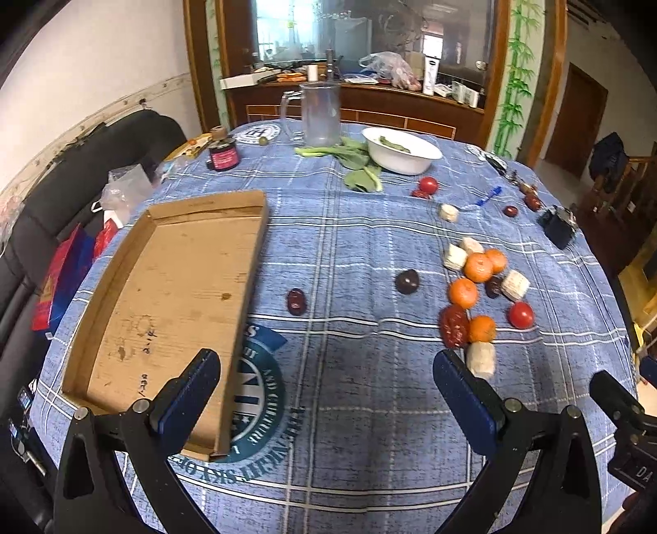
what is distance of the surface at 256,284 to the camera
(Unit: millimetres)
~265 millimetres.

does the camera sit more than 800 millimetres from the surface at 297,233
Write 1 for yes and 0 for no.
0

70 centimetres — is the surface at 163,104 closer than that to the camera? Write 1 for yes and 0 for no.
0

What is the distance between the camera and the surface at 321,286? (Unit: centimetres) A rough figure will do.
~26 centimetres.

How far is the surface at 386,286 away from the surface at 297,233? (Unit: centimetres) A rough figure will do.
~13 centimetres.

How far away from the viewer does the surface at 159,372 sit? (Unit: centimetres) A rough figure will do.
~19 centimetres.

